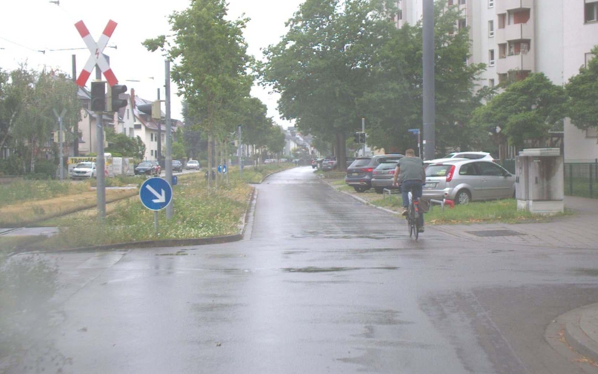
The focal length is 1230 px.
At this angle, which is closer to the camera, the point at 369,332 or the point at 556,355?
the point at 556,355

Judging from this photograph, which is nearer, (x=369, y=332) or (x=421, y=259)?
(x=369, y=332)

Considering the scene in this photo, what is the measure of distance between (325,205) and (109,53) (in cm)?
489

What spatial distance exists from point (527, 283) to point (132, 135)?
9.63m

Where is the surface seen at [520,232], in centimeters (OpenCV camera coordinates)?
(443, 91, 2461)

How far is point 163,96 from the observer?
22.6m

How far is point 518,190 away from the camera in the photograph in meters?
37.6

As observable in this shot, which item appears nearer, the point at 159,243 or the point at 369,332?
the point at 369,332

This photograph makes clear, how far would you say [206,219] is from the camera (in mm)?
24061

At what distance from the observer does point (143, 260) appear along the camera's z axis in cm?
2255

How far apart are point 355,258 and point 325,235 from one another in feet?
19.4

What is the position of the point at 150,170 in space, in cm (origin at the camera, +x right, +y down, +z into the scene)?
(-268, -29, 2199)

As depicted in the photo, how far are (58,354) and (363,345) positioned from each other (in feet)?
8.85

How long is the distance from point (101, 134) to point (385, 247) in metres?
5.52

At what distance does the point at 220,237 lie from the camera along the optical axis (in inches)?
880

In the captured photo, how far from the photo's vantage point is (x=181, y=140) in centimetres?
2690

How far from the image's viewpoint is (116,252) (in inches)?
884

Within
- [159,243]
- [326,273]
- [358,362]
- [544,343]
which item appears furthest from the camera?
[159,243]

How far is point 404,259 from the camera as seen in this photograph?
60.6ft

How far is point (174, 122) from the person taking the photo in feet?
73.2

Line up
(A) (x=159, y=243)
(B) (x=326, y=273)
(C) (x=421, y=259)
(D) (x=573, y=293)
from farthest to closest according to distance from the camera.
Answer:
(A) (x=159, y=243)
(C) (x=421, y=259)
(B) (x=326, y=273)
(D) (x=573, y=293)

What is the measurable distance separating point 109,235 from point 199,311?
213 centimetres

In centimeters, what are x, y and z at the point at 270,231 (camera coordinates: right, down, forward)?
(-60, 94, 2583)
